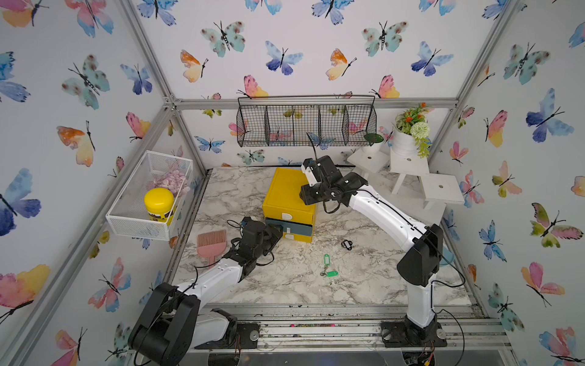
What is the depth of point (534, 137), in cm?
65.7
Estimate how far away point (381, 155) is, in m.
1.07
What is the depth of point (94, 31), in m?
0.64
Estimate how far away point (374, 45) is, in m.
0.82
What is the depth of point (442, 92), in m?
0.94
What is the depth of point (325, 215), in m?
1.06
